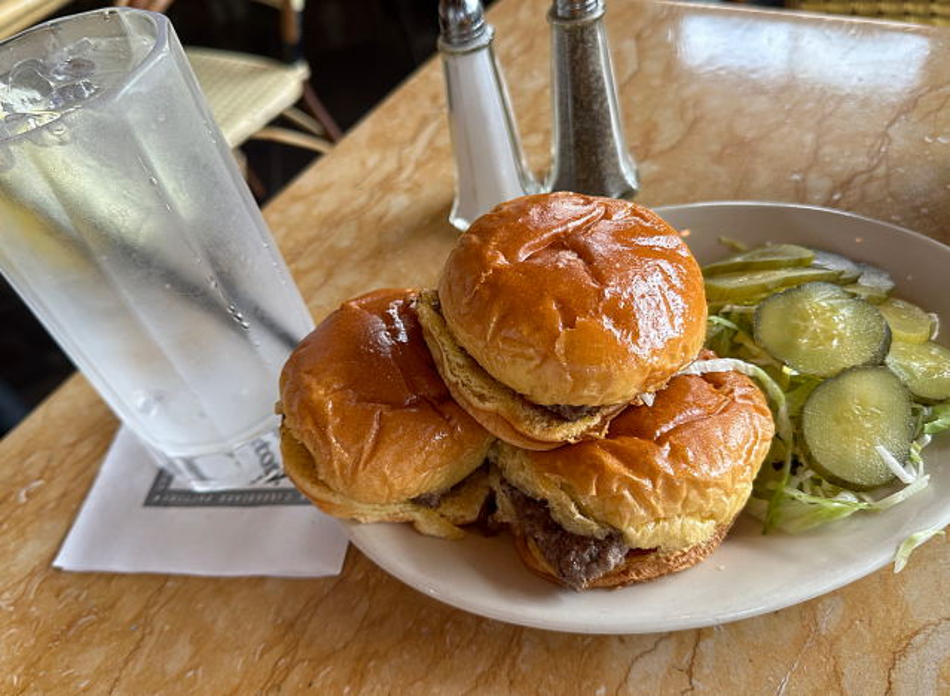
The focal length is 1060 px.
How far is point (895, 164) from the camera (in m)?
0.41
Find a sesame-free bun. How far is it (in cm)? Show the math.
Pixel: (651, 476)
Edges: (515, 530), (773, 426)
Size in the image = √((773 - 515)² + (530 - 426)²) = 278 px
Real size ≈ 7.3 cm
Distance = focal length · real size / size in the image = 1060 · 7.3 / 278 = 27.8 cm
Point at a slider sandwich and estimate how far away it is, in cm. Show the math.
Pixel: (562, 316)
Edges: (437, 363), (696, 265)
Size in the image = √((696 - 437)² + (363 - 265)²) = 277 px
Real size ≈ 7.2 cm
Distance = focal length · real size / size in the image = 1060 · 7.2 / 277 = 27.6 cm
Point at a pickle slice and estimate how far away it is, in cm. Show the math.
Pixel: (821, 329)
Edges: (755, 320), (889, 339)
Size in the image = √((889 - 755)² + (339 - 320)²) = 135 px
Real size ≈ 4.1 cm
Distance = focal length · real size / size in the image = 1060 · 4.1 / 135 = 32.2 cm
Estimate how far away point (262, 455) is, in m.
0.35
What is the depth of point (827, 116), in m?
0.45
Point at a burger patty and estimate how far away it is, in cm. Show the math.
Pixel: (565, 543)
Edges: (501, 490), (611, 570)
Size in the image = √((611 - 501)² + (570 - 490)²) = 136 px
Real size ≈ 3.6 cm
Distance = focal length · real size / size in the image = 1060 · 3.6 / 136 = 28.1 cm
